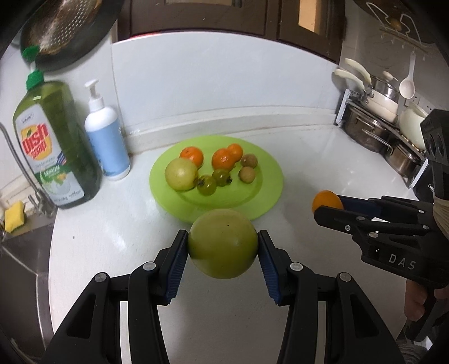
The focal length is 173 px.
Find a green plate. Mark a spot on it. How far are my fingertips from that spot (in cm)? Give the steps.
Where the fingertips would meet: at (222, 235), depth ≈ 13.1 cm
Green plate: at (266, 193), depth ≈ 25.5 cm
Ahead = object depth - fingertip depth = 25.5 - 13.1 = 12.4 cm
Right of the fingertips ≈ 6.8 cm
Down from the fingertips ≈ -3.0 cm
Straight-line distance = √(ahead² + right² + down²) = √(12.4² + 6.8² + (-3.0)²) = 14.5 cm
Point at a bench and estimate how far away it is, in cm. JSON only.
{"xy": [112, 223], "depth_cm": 21.8}
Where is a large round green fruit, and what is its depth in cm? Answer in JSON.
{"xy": [223, 243], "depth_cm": 9.3}
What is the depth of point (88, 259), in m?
0.17
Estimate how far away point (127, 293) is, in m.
0.06
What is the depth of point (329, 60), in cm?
41.5
